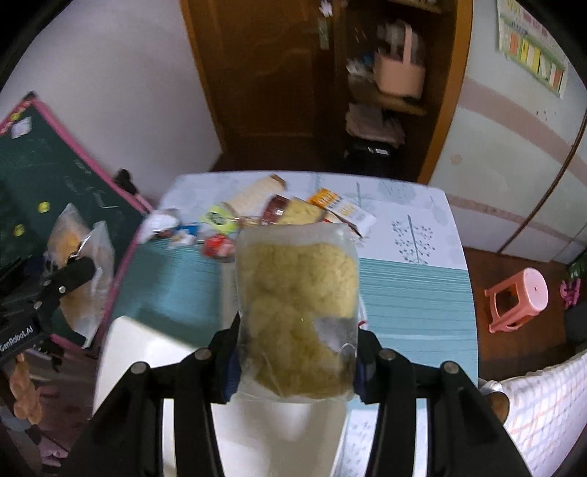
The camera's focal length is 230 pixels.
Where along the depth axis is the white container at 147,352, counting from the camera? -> 0.220 m.
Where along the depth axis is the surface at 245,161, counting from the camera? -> 1.589 m.
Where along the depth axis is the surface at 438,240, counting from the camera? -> 0.351 m.
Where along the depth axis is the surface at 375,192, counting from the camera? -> 0.420 m.
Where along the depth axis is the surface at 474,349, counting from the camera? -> 0.244 m.
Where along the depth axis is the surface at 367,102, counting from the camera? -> 0.643 m.
